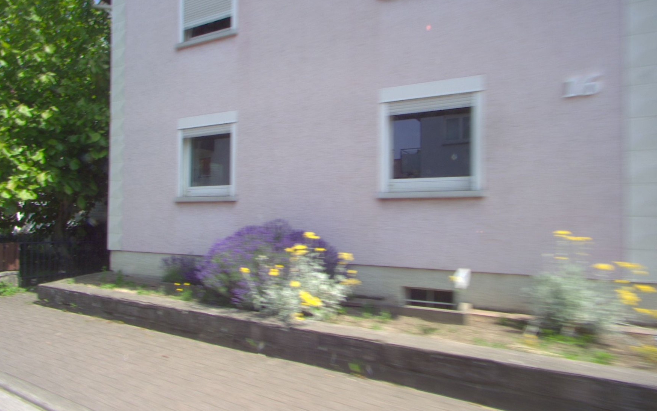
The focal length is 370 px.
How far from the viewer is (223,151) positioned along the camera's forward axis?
9.87m

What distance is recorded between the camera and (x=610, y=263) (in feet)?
13.3

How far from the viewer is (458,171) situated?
316 inches

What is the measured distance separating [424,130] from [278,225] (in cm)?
434

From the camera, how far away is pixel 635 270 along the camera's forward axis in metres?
3.41

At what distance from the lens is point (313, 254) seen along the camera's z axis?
4.68 metres

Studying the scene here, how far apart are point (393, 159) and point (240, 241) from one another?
231 centimetres

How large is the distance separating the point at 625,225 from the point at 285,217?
4.13 meters

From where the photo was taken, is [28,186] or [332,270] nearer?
[332,270]

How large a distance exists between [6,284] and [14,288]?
0.14m

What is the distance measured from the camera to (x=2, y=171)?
6.44 metres

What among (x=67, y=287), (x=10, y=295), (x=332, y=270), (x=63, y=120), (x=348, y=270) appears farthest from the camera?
(x=63, y=120)

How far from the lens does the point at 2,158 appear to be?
6314 mm

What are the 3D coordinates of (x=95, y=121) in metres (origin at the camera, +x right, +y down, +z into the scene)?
(-4.61, -1.60, 7.19)

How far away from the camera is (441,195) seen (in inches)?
184

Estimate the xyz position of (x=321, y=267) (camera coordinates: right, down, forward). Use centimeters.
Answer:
(-8, 71, 439)

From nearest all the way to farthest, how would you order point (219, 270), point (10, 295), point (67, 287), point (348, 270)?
point (219, 270)
point (348, 270)
point (67, 287)
point (10, 295)

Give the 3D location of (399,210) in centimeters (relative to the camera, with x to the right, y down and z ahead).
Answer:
(95, 6, 495)

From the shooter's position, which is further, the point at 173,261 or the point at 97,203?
the point at 97,203

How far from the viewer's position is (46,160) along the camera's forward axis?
6934 millimetres

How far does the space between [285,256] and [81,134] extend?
6.66m

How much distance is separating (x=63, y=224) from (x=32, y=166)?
3.39 meters

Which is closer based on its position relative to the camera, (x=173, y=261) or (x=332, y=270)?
(x=332, y=270)
